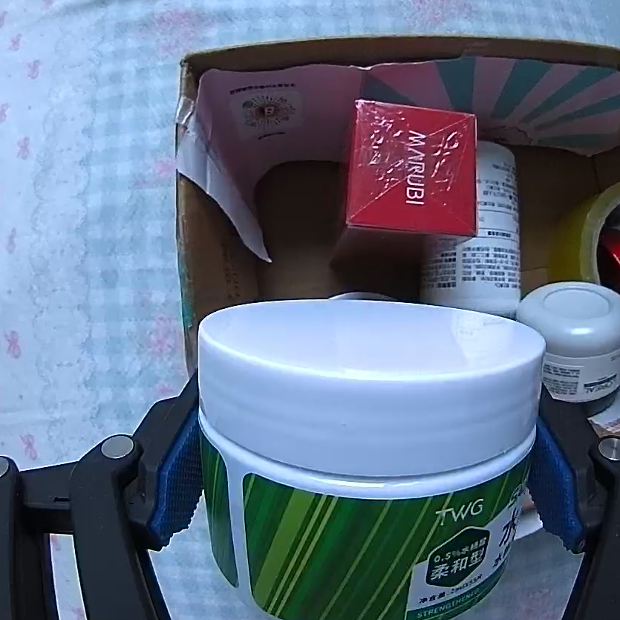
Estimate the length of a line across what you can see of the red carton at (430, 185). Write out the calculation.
Actual span ≈ 4.2 cm
Endpoints: (347, 177), (475, 190)
Apparent span = sqrt((475 - 347)^2 + (190 - 177)^2) = 129 px
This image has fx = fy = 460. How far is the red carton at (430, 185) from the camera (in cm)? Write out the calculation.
Distance from the camera = focal length * actual span / apparent span = 460 * 4.2 / 129 = 15.0 cm
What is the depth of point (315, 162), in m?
0.243
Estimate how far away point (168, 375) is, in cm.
22.4
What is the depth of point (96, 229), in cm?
23.9
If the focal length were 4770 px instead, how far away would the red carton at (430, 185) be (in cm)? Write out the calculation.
Distance from the camera = focal length * actual span / apparent span = 4770 * 4.2 / 129 = 155.3 cm
